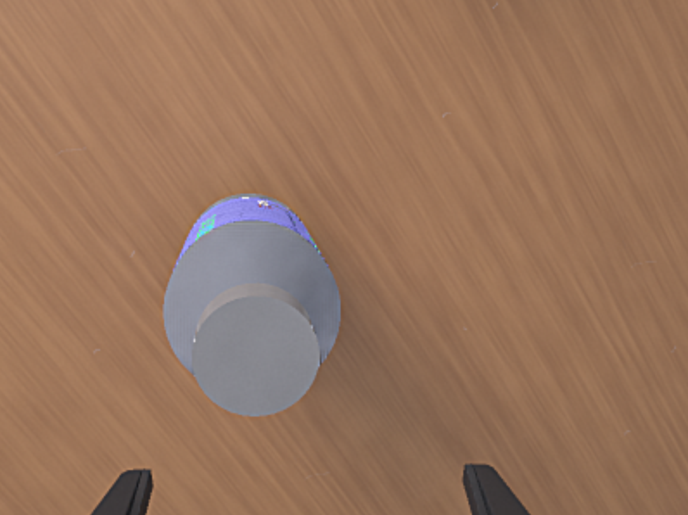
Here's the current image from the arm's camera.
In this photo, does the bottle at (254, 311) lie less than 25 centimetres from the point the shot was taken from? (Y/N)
Y
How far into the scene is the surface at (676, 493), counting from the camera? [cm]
It's 33.2 centimetres away.
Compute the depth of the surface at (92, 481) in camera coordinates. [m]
Roughly 0.288 metres.
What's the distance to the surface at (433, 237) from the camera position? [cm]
Close to 28.9 centimetres.
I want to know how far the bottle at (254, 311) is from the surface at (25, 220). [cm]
14.9 centimetres or so.
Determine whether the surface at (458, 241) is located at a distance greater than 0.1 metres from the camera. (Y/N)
Y
